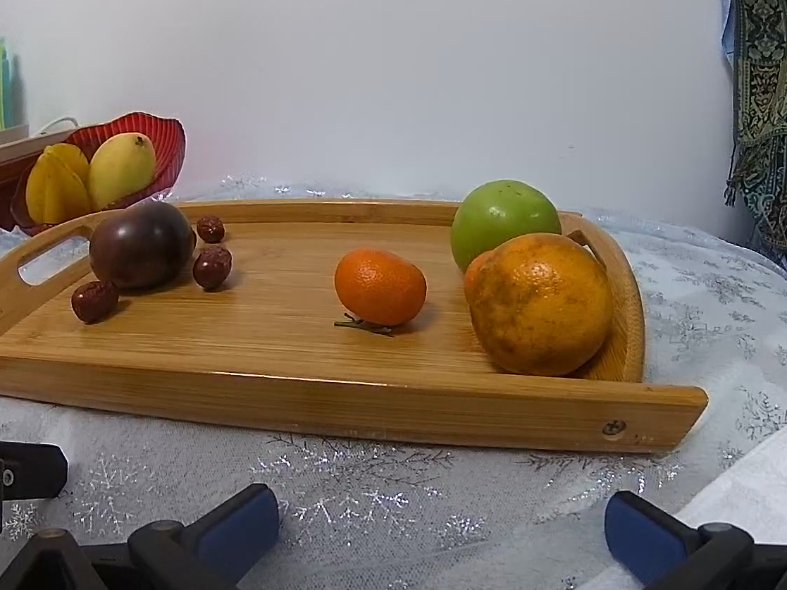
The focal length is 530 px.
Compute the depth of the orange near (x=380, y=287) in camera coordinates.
21.5 cm
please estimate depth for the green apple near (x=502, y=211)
25.0 cm
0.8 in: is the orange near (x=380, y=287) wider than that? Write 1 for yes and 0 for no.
1
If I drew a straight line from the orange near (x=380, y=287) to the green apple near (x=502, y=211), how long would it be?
7.9 cm
